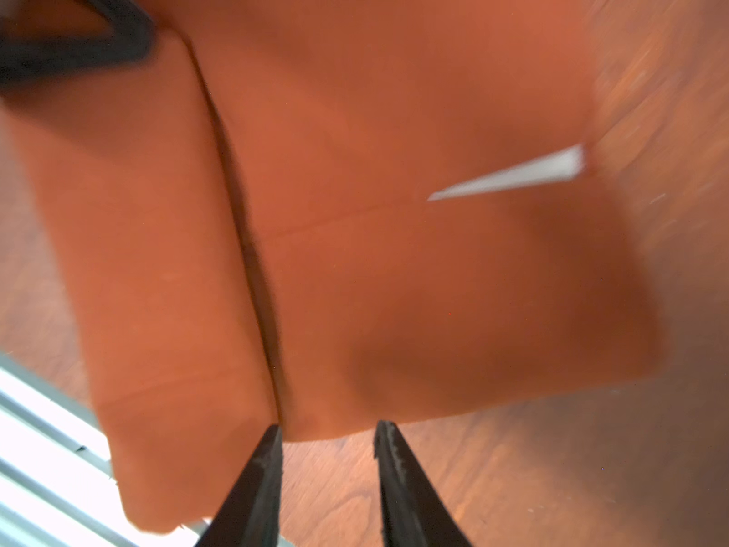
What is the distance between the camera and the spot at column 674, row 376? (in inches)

7 in or so.

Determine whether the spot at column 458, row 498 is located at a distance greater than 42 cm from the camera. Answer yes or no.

No.

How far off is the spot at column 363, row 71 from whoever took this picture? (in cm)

Maybe 15 cm.

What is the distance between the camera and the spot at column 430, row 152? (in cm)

It's roughly 16 cm from the lens.

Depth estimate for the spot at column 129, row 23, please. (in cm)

Roughly 12 cm from the viewpoint.

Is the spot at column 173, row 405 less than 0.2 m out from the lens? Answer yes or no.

Yes.

